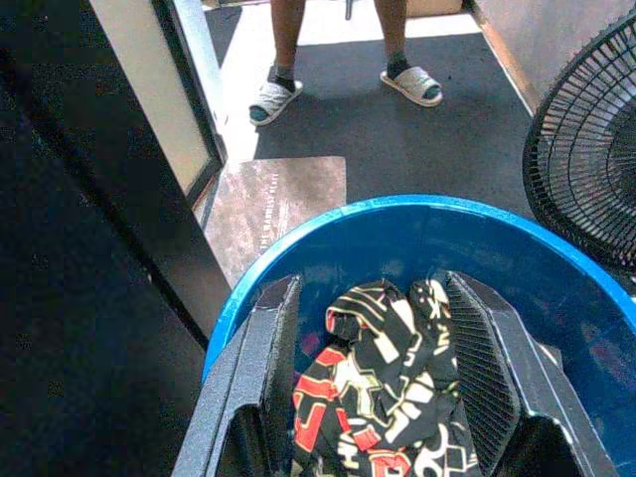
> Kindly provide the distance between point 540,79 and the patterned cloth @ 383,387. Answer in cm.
115.6 centimeters
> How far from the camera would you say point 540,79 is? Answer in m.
1.186 meters
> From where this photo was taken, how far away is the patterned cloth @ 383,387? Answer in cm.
40.8 centimeters
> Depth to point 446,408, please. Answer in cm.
38.9 centimeters
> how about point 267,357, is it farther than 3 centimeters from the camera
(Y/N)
Y
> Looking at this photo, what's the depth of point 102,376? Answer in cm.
28.7 centimeters
